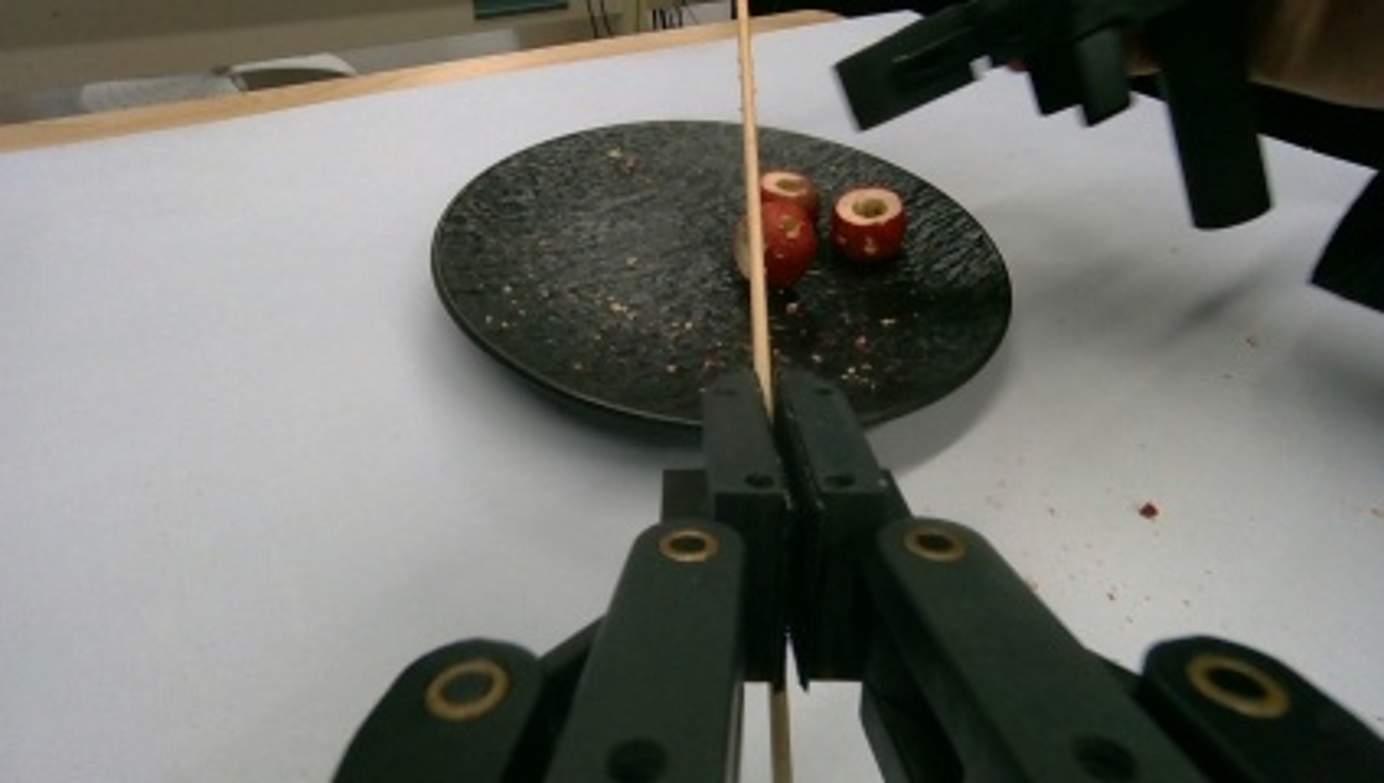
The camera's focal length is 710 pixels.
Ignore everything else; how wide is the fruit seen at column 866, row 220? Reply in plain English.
Probably around 2.7 centimetres.
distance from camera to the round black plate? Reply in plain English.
25.2 centimetres, roughly.
